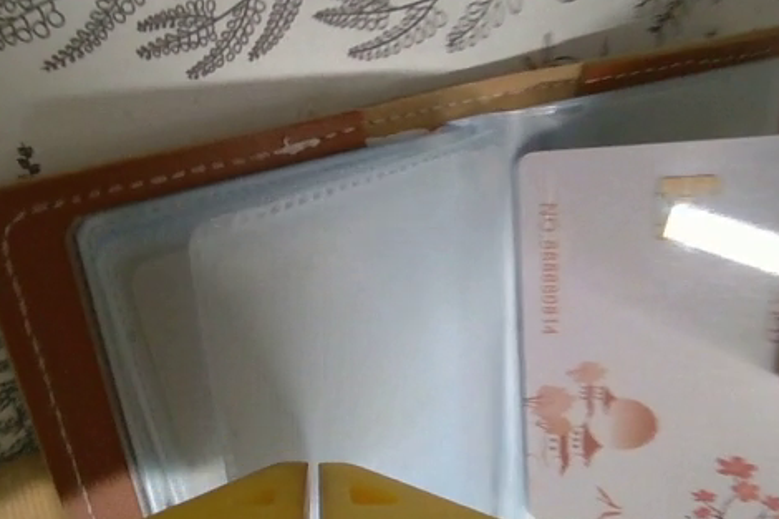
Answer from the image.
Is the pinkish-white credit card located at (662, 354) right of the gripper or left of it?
Going by the photo, right.

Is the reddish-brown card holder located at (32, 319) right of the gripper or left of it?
Going by the photo, left.

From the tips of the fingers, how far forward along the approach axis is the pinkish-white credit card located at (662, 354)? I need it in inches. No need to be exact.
It's 1 in.

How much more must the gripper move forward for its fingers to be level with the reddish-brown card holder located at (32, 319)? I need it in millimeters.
I'd say 7 mm.

